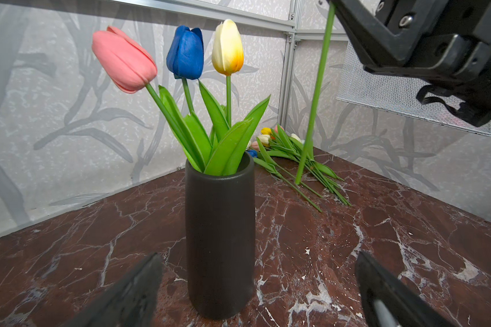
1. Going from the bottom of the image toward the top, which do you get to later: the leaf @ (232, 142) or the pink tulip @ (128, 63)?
the pink tulip
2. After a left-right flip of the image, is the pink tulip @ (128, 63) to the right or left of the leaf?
right
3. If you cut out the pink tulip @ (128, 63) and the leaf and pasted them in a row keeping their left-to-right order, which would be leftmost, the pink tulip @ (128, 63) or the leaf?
the pink tulip
